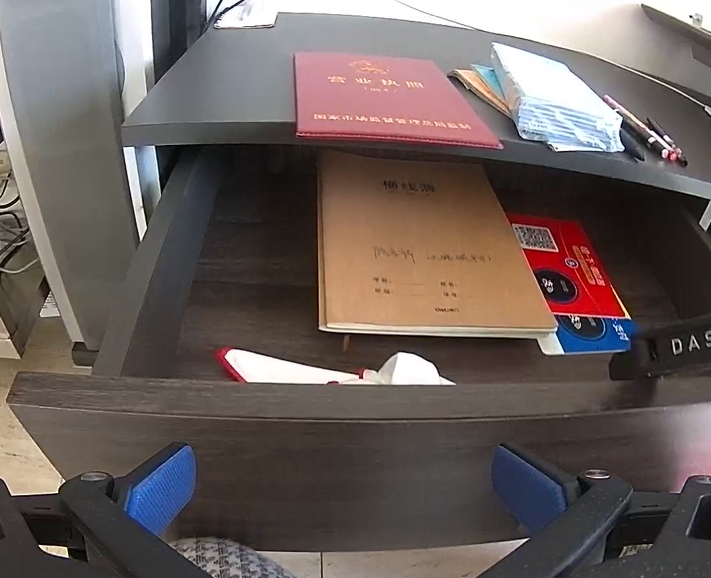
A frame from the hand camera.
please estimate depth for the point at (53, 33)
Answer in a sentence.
The point at (53, 33) has a depth from the camera of 19.1 inches.
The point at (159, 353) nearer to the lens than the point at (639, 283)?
yes
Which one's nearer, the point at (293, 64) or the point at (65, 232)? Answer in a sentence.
Of the point at (293, 64) and the point at (65, 232), the one in front from the camera's view is the point at (293, 64).
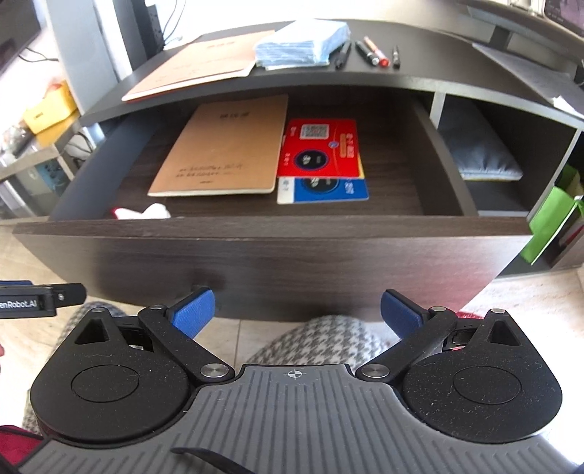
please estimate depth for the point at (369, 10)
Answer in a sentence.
The point at (369, 10) has a depth from the camera of 21.0 inches.
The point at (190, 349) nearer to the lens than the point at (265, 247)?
yes
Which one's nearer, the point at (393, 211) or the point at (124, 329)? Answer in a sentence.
Of the point at (393, 211) and the point at (124, 329), the one in front from the camera's view is the point at (124, 329).
